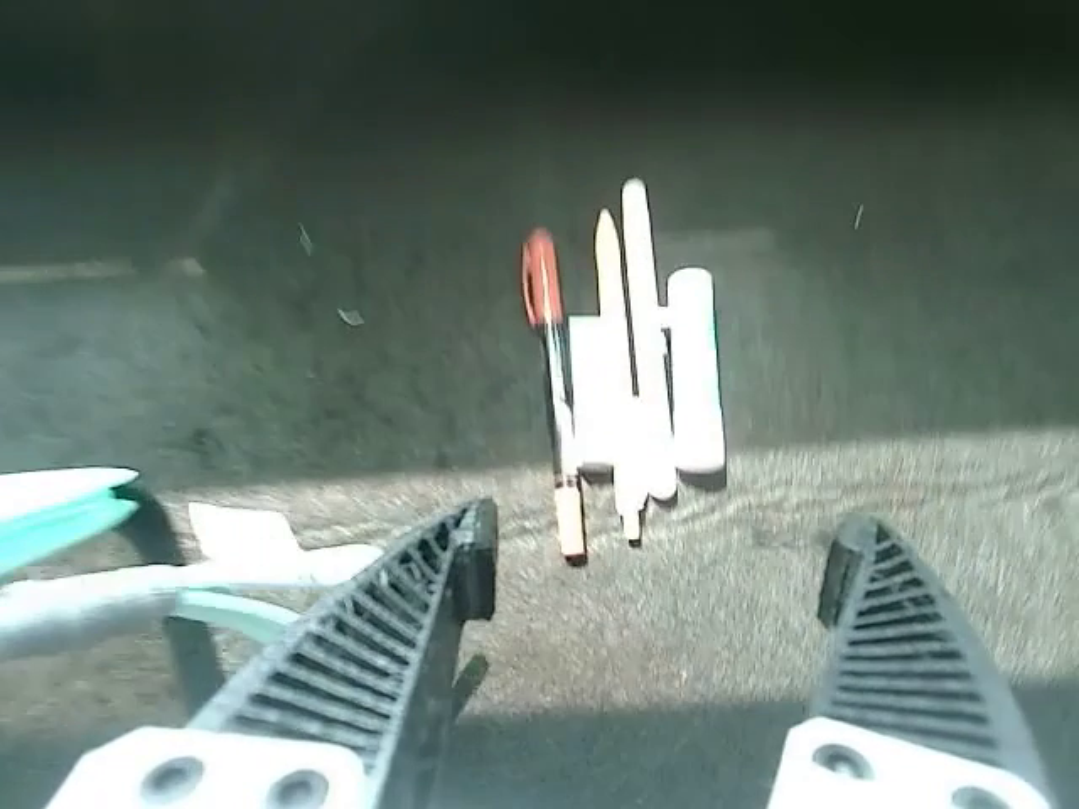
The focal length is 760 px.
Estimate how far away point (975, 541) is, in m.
0.293
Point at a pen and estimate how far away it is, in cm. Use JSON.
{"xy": [542, 290], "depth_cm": 31.7}
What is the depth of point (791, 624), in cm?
28.1
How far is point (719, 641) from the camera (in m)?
0.278
